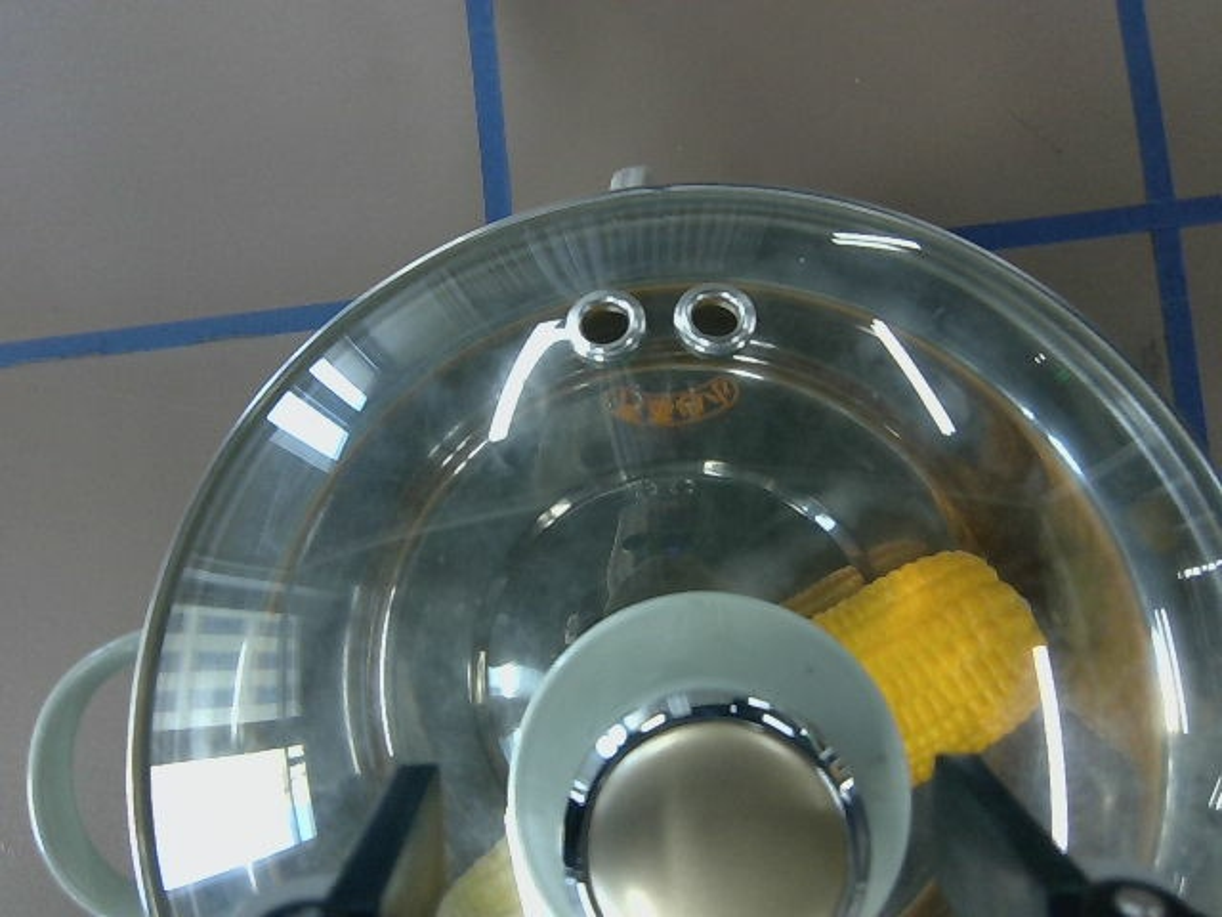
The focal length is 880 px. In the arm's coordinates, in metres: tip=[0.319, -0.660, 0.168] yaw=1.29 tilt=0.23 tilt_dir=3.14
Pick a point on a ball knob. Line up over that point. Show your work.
Ball knob: pixel (718, 830)
Where the gripper would land: (682, 784)
Gap right in the picture ~ 0.005 m
Gap up in the picture ~ 0.003 m
Picture right, in the arm's axes = (cos(yaw), sin(yaw)) = (cos(1.29), sin(1.29)) = (0.277, 0.961)
Picture up, in the arm's axes = (-sin(yaw), cos(yaw)) = (-0.961, 0.277)
Move = gap right * picture right + gap up * picture up = 0.005 * (0.277, 0.961) + 0.003 * (-0.961, 0.277) = (-0.001, 0.006) m
New position = tip + move = (0.319, -0.660) + (-0.001, 0.006) = (0.318, -0.654) m
Length of the move = sqrt((-0.001)**2 + 0.006**2) = 0.006 m
Lined up before the move (within 0.02 m)? 0.006 < 0.02, so yes
